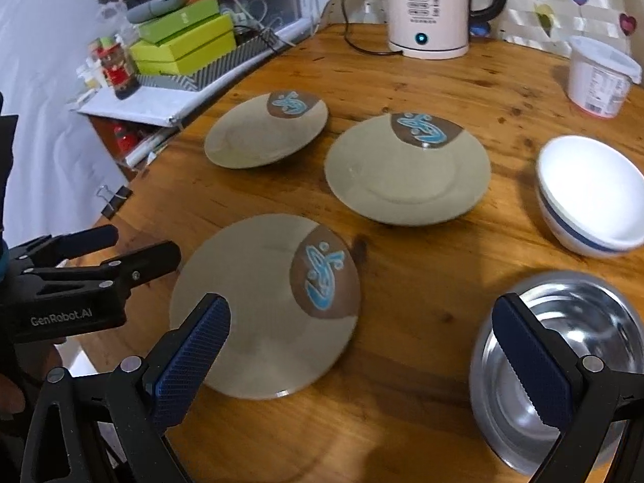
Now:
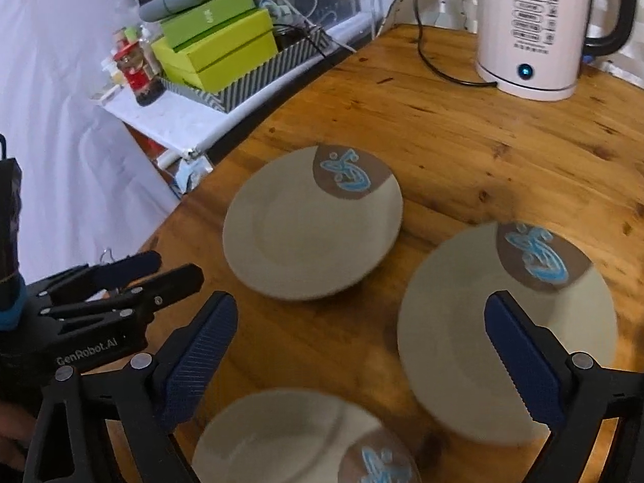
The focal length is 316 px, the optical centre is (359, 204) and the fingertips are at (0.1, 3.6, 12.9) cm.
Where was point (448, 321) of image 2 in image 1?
[360, 167]
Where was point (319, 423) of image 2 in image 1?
[273, 243]
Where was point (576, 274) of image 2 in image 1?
[452, 136]
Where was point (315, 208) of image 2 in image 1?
[268, 128]
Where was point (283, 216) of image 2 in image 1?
[246, 134]
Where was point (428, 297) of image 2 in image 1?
[345, 159]
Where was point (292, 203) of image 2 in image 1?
[252, 126]
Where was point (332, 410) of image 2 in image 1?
[283, 234]
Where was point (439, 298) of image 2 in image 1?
[353, 159]
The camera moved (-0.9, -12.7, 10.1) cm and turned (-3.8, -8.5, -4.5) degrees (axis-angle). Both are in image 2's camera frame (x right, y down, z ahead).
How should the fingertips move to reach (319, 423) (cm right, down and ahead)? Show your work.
Same point in image 1: (273, 243)
Lens distortion: too large to triangulate
Depth ~ 15.6 cm
Right of the camera ~ -2.4 cm
Down from the camera ~ 13.1 cm
Offset = (right, down, depth) - fingertips = (-2.4, 13.1, 15.6) - (0.1, 3.6, 12.9) = (-2.5, 9.5, 2.7) cm
Between the fingers? no
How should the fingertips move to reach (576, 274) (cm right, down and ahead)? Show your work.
Same point in image 1: (452, 136)
Lens distortion: too large to triangulate
Depth ~ 17.7 cm
Right of the camera ~ 15.1 cm
Down from the camera ~ 4.8 cm
Offset = (right, down, depth) - fingertips = (15.1, 4.8, 17.7) - (0.1, 3.6, 12.9) = (15.0, 1.2, 4.8) cm
Between the fingers? no
